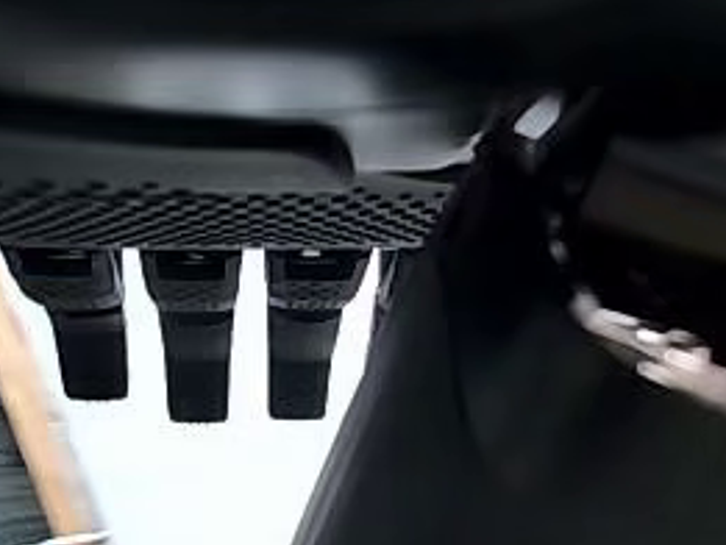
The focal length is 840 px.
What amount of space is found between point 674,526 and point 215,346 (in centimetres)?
13.4

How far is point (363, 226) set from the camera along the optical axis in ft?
0.31

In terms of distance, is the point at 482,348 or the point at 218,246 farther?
the point at 218,246

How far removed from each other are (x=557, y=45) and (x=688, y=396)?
2.4cm

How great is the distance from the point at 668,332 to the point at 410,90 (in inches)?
0.93

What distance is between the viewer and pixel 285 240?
0.10m

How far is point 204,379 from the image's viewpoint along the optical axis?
0.19 metres

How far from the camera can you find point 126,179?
2.91 inches

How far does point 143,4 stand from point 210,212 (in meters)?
0.03

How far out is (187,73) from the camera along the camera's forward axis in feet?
0.20

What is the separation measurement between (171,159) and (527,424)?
0.04 m

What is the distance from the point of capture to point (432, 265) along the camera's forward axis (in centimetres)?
6.5

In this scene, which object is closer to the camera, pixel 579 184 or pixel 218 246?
pixel 579 184

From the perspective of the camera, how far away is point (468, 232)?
63 millimetres

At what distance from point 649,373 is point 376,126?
0.03 metres

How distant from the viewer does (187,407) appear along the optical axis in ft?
0.64

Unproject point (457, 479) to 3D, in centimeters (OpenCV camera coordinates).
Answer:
(0.7, 1.5, 5.9)

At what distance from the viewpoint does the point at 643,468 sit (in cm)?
5.6

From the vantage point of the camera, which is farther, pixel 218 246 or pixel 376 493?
pixel 218 246

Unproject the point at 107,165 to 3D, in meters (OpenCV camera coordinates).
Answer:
(-0.021, -0.009, 0.070)

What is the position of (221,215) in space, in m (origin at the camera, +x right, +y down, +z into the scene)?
(-0.015, -0.006, 0.087)
